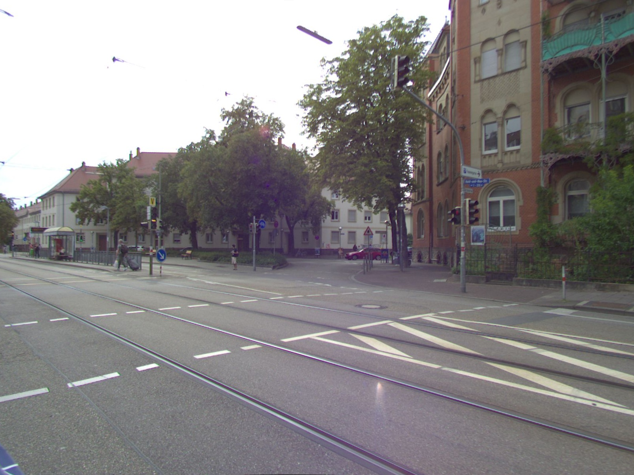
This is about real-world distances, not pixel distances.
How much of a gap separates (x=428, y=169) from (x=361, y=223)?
25.2 meters

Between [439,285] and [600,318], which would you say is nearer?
[600,318]

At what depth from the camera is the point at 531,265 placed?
54.0 ft

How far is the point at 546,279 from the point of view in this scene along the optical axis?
46.4ft

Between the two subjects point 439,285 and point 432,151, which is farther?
point 432,151

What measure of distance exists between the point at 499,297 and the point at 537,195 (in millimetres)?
7456

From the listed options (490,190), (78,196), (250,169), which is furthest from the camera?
(78,196)

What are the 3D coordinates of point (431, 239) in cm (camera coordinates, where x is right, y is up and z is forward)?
(921, -17, 3290)

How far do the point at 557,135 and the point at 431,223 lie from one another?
15903 mm

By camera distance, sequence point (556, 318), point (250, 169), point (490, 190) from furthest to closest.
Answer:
1. point (250, 169)
2. point (490, 190)
3. point (556, 318)

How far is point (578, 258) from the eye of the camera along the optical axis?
14.7m

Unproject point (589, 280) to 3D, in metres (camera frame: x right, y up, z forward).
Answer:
(8.80, -1.34, 13.44)

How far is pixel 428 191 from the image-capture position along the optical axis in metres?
33.1

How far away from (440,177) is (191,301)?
25.3 metres

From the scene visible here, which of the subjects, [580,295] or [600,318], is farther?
[580,295]

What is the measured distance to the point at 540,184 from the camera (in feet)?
63.9

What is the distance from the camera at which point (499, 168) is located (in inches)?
819

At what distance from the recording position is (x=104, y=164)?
60.4 m

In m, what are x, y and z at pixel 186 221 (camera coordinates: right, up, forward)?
(-15.08, 1.81, 44.55)

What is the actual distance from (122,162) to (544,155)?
6251cm

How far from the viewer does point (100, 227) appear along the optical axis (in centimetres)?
6544

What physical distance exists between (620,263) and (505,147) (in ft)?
27.0

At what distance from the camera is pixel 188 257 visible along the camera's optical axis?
44275mm
